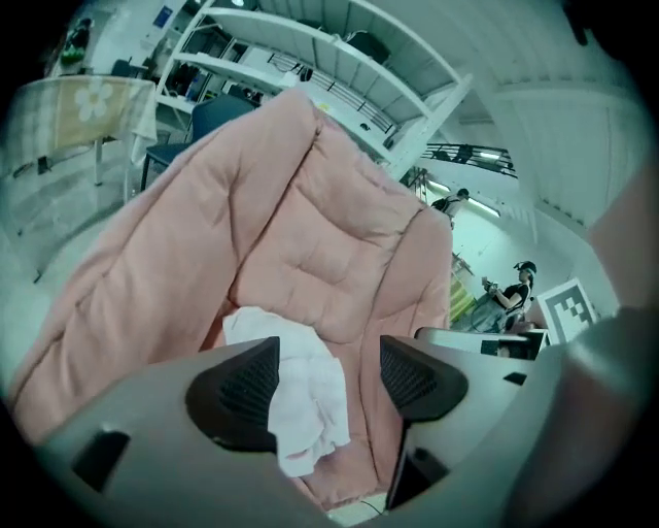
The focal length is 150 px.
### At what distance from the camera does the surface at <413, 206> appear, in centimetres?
42.3

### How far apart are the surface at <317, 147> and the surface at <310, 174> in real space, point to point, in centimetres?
6.9

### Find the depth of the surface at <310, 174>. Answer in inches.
12.8

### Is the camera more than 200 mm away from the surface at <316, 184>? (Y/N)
Y

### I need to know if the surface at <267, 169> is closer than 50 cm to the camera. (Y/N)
Y

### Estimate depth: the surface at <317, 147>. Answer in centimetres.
31.3

